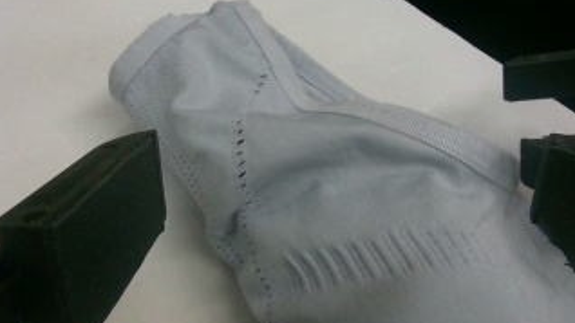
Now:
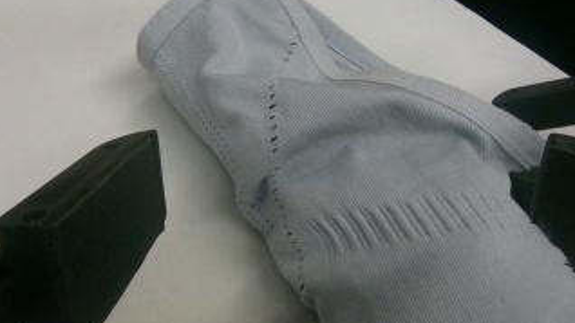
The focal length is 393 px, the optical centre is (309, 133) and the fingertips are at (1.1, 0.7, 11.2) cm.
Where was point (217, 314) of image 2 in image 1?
out of view
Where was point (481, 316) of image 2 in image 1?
out of view
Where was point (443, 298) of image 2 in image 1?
out of view
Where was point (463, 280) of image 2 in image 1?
[425, 320]
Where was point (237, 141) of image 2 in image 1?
[206, 177]
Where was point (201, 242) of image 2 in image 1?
[171, 280]
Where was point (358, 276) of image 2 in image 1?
[324, 316]
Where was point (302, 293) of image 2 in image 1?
out of view
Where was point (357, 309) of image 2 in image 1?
out of view
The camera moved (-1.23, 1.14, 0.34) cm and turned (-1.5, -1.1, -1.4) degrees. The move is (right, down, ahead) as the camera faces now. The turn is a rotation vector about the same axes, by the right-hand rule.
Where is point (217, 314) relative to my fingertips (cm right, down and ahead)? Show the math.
Same point in image 1: out of view, so can't triangulate
Estimated depth ≈ 15.9 cm
Right of the camera = (x − centre x) × depth / focal length = (217 − 309) × 15.9 / 393 = -3.7 cm
Down from the camera = (y − centre y) × depth / focal length = (314 − 133) × 15.9 / 393 = 7.3 cm
Offset = (right, down, depth) − fingertips = (-3.7, 7.3, 15.9) − (1.1, 0.7, 11.2) = (-4.8, 6.6, 4.7) cm
Between the fingers? no
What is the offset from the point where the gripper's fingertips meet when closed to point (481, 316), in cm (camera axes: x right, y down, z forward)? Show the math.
Same point in image 1: out of view, so can't triangulate
Estimated depth ≈ 11.5 cm
Right of the camera = (x − centre x) × depth / focal length = (481 − 309) × 11.5 / 393 = 5.0 cm
Down from the camera = (y − centre y) × depth / focal length = (316 − 133) × 11.5 / 393 = 5.4 cm
Offset = (right, down, depth) − fingertips = (5.0, 5.4, 11.5) − (1.1, 0.7, 11.2) = (3.9, 4.7, 0.3) cm
Between the fingers? no
